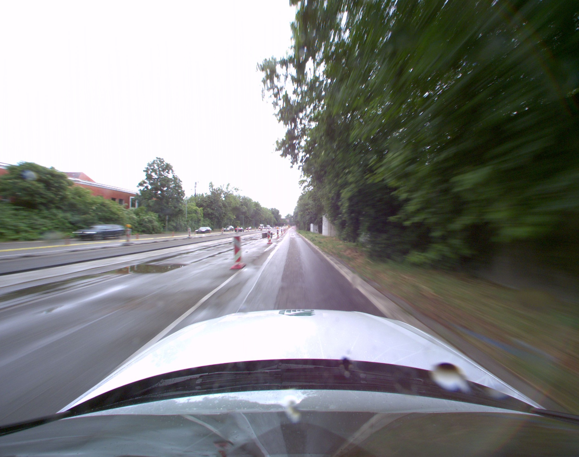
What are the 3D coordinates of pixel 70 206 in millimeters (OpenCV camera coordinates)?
(-27844, -2496, 26976)

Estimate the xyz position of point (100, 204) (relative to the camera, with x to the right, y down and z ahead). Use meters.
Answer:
(-24.78, -2.85, 27.85)

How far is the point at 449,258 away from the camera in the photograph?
265 inches

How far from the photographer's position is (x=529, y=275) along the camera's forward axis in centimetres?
501

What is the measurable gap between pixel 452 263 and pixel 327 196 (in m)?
5.63

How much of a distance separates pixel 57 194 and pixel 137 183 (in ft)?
56.2

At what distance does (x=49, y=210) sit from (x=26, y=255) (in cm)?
2199

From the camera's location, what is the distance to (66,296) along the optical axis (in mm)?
4869

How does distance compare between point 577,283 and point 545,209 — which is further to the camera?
point 577,283

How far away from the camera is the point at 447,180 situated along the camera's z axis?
213 inches

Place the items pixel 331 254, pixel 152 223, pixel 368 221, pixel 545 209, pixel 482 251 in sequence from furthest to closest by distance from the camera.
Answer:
pixel 152 223, pixel 331 254, pixel 368 221, pixel 482 251, pixel 545 209

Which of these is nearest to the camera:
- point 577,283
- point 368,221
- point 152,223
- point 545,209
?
point 545,209

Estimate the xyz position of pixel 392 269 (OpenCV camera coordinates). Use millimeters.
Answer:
(3142, 1314, 6904)

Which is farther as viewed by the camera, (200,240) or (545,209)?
(200,240)

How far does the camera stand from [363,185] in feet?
26.6

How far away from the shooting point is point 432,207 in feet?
16.7

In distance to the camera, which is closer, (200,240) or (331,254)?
(331,254)

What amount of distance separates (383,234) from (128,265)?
33.9 feet

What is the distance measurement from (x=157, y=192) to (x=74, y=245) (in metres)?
30.4

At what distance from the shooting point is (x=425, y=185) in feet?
18.0

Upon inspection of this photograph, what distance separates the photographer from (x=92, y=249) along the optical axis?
13.5m

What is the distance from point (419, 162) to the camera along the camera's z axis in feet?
18.7

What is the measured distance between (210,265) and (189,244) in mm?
11940
